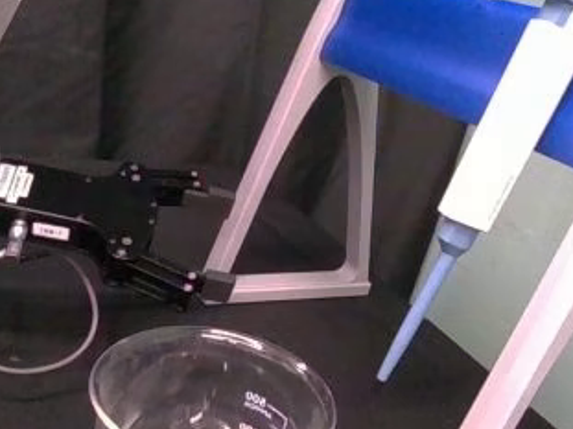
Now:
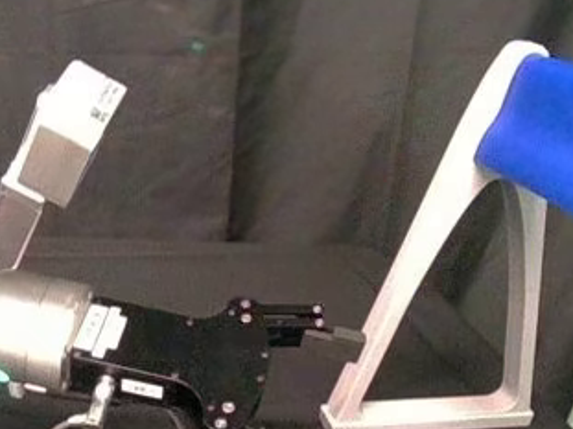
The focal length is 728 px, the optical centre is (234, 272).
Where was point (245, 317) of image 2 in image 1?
[135, 177]
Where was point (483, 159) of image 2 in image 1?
[326, 56]
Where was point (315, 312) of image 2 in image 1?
[193, 175]
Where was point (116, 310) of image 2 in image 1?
[23, 168]
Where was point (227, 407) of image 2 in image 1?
[126, 241]
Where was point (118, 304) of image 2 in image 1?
[24, 164]
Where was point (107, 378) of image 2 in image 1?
[21, 221]
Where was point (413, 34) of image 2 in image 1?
out of view
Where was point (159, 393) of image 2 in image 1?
[66, 234]
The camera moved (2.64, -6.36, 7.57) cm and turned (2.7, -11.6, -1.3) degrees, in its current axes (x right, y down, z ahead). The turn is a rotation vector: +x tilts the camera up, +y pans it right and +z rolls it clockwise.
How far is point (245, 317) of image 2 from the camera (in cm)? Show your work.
Match in image 1: (135, 177)
Lens distortion: small
Without the rotation = (135, 177) rotated by (-2.7, 11.6, 1.3) degrees = (285, 212)
Disparity in y = 212 - 317 = -105 px
Pixels from centre = 212 - 272 = -60 px
Depth = (focal length * move down - pixels from centre * move ahead) / disparity = (728 * (-6.36) - (-60) * 7.57) / (-105) = (-4630.08 - (-454.2)) / (-105) = -4175.88 / (-105) = 39.8 cm
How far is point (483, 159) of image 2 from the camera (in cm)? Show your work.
Match in image 1: (326, 56)
Lens distortion: small
Without the rotation = (326, 56) rotated by (-2.7, 11.6, 1.3) degrees = (484, 87)
Disparity in y = 87 - 159 = -72 px
Pixels from centre = 87 - 272 = -185 px
Depth = (focal length * move down - pixels from centre * move ahead) / disparity = (728 * (-6.36) - (-185) * 7.57) / (-72) = (-4630.08 - (-1400.45)) / (-72) = -3229.63 / (-72) = 44.9 cm
